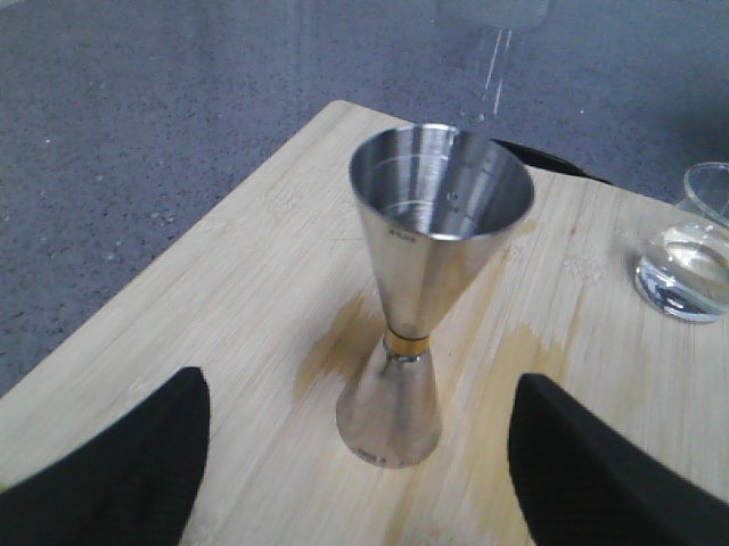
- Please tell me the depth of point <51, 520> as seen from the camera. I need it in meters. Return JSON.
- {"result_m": 0.065}
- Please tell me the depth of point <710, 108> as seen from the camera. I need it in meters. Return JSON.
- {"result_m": 0.477}
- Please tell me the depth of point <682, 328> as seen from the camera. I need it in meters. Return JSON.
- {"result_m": 0.268}
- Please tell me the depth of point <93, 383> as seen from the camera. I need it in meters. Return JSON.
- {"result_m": 0.217}
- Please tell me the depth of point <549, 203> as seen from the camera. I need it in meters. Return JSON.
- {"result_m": 0.329}
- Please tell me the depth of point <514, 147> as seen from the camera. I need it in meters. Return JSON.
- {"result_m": 0.401}
